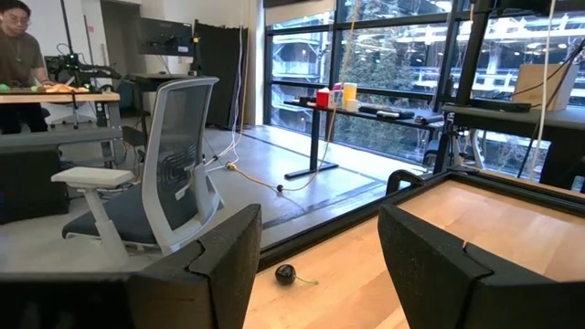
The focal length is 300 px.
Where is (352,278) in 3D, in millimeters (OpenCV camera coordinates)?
(72, 140, 373)

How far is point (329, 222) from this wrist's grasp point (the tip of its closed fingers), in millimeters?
382

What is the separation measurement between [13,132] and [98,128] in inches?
25.54

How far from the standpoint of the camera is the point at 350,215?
0.512m

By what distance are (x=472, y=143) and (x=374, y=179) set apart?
3.440 ft

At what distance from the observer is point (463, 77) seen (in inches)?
42.75

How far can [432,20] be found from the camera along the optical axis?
292.3 centimetres

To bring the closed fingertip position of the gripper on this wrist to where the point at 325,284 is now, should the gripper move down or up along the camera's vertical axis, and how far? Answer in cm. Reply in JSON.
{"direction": "down", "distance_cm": 12.4}

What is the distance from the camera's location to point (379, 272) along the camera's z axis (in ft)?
1.267

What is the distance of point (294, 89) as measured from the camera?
175.43 inches

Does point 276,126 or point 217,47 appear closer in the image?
point 217,47

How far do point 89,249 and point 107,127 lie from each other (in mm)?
1176

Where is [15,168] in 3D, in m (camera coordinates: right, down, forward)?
(-1.855, 0.007, 1.940)

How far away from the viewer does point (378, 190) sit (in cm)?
288.0

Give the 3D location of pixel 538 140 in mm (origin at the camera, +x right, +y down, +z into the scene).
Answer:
(689, -77, 827)

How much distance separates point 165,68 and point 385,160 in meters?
2.715

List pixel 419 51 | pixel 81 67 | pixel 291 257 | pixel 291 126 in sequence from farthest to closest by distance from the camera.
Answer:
pixel 291 126
pixel 419 51
pixel 81 67
pixel 291 257

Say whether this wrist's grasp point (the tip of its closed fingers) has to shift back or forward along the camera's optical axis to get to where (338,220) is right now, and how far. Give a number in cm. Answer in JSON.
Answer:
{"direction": "forward", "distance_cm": 37.8}

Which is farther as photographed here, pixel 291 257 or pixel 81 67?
pixel 81 67

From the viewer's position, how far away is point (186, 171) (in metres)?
1.272

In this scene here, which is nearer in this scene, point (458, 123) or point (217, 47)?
point (458, 123)

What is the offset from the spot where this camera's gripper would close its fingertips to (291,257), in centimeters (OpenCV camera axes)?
(-1.6, 10.5, 29.8)

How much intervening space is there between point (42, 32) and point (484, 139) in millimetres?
5294

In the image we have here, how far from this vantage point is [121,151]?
2828 mm

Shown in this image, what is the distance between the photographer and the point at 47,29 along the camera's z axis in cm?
379.3

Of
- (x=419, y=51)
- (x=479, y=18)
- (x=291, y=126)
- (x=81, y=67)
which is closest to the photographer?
(x=479, y=18)

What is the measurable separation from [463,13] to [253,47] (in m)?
2.985
